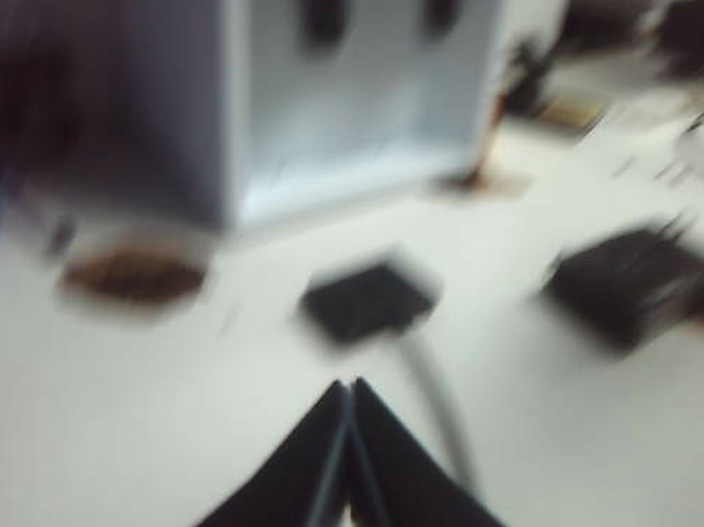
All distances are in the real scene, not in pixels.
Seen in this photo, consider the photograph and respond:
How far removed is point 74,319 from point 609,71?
0.746 metres

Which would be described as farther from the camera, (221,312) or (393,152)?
(393,152)

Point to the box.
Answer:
(367, 302)

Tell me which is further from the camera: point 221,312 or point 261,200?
point 261,200

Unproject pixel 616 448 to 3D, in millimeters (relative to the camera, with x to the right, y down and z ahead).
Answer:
(136, 94, 335)

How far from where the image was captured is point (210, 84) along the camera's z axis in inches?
17.61

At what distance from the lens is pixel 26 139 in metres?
0.537

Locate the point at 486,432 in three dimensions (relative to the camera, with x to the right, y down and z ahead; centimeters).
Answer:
(7.0, 8.8, 33.9)

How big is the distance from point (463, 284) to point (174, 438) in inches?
8.48

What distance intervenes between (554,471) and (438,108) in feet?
1.168

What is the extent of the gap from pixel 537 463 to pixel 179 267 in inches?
10.56

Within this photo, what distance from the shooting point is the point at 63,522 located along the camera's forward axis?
0.980 ft

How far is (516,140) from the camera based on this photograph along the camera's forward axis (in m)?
0.648

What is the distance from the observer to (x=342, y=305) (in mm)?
385

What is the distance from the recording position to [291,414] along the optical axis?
1.141ft

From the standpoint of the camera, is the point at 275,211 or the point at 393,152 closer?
the point at 275,211

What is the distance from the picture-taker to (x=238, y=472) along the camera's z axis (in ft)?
1.047

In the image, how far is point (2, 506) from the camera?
304mm
